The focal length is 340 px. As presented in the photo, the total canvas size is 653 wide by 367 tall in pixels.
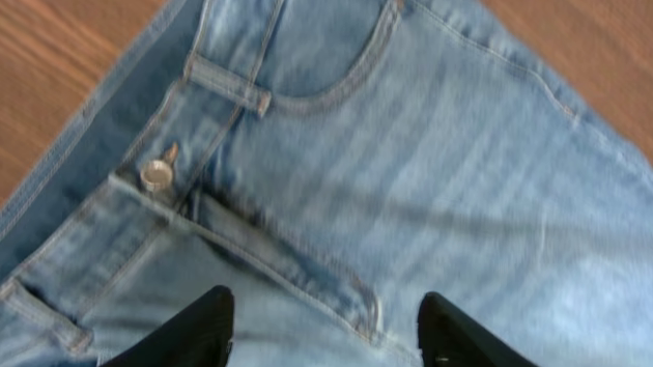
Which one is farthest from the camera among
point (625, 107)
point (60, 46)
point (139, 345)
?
point (625, 107)

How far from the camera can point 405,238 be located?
0.743 ft

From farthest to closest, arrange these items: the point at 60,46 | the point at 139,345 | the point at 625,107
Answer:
the point at 625,107
the point at 60,46
the point at 139,345

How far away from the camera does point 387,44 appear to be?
21.6cm

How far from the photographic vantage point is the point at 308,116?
8.43 inches

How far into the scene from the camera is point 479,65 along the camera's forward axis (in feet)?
0.734

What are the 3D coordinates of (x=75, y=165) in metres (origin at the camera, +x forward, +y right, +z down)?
(0.202, -0.151, -0.011)

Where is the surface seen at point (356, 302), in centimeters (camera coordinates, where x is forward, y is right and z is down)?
(22.5, 2.0, 8.0)

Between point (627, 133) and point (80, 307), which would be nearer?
point (80, 307)

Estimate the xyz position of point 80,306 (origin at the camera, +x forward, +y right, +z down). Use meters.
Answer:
(0.208, -0.153, 0.076)

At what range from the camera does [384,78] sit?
21.8 centimetres

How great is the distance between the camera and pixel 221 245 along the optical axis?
21.3 centimetres

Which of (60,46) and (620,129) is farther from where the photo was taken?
(620,129)

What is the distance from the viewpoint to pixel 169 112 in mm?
205

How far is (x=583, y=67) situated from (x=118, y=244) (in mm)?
330

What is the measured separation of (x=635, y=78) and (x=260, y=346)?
32.2 cm

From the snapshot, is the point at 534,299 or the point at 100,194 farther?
the point at 534,299

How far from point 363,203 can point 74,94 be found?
18.7 centimetres

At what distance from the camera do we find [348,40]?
21.4 centimetres

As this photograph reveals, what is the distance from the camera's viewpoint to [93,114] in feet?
0.659

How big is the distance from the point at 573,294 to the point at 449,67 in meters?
0.192

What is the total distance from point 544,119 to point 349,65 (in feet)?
0.465

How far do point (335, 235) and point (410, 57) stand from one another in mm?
126
